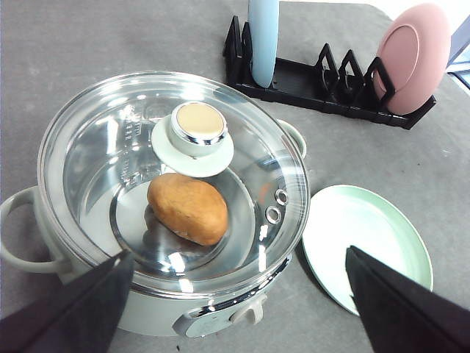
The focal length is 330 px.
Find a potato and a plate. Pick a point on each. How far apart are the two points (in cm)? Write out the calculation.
Potato: pixel (186, 204), depth ≈ 32.9 cm
Plate: pixel (348, 216), depth ≈ 52.0 cm
Gap across the image ≈ 22.2 cm
Depth gap = 52.0 - 32.9 = 19.1 cm
Straight-line distance = √(gap across the image² + depth gap²) = √(22.2² + 19.1²) = 29.3 cm
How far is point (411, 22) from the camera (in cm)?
59.4
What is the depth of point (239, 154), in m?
0.412
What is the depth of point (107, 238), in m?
0.344
